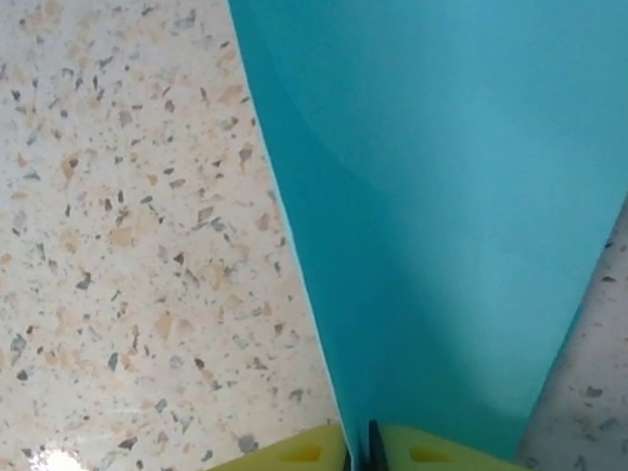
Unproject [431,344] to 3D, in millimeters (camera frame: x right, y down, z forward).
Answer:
(20, 19, 99)

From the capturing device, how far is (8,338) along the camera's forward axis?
119 millimetres

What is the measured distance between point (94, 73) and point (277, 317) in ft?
0.23

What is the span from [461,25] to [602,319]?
2.38 inches

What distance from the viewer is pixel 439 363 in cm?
9.8

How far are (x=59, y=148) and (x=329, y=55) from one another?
6.0 cm

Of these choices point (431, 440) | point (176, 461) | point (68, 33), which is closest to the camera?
point (431, 440)

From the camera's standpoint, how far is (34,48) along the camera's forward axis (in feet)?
0.44

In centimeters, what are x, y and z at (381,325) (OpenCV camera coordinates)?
(1.2, 1.6, 10.2)

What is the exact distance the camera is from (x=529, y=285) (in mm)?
97

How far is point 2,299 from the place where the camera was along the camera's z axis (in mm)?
121

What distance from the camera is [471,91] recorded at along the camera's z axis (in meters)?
0.11

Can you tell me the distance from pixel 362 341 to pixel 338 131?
0.133 ft

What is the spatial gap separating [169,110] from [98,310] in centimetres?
4.3

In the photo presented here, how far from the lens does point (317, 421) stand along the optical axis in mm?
102

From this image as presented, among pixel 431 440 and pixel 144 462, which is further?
pixel 144 462

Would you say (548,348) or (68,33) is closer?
(548,348)

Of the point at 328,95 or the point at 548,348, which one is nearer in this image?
the point at 548,348

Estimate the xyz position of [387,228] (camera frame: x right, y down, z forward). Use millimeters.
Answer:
(14, -1, 106)

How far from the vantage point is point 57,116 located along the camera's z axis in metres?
0.13

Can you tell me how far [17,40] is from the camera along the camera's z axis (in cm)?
13.6

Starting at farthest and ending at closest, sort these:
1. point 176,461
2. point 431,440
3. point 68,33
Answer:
point 68,33, point 176,461, point 431,440

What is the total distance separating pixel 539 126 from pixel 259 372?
0.07m
